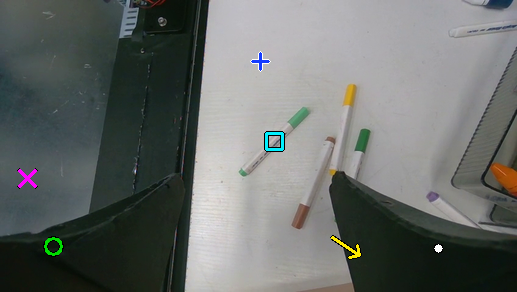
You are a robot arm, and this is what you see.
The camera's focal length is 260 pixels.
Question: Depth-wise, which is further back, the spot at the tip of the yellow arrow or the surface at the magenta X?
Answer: The surface at the magenta X.

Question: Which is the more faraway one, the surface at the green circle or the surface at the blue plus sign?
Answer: The surface at the blue plus sign.

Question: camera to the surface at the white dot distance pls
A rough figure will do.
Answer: 6 cm.

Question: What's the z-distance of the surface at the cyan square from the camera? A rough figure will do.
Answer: 35 cm.

